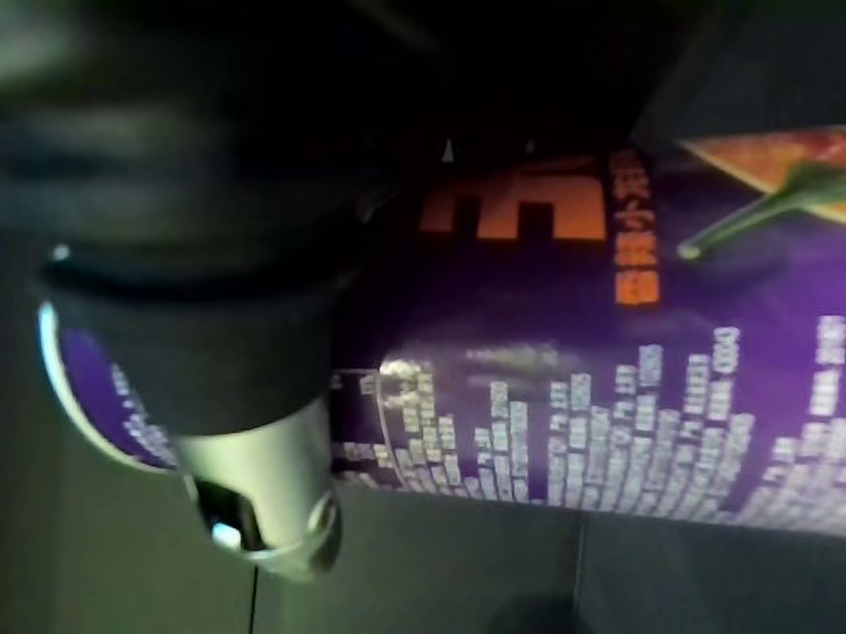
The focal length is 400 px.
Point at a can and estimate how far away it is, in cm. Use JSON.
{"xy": [603, 330], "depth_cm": 6.4}
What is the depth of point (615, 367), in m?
0.064
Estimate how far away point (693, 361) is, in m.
0.062
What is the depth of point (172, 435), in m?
0.066
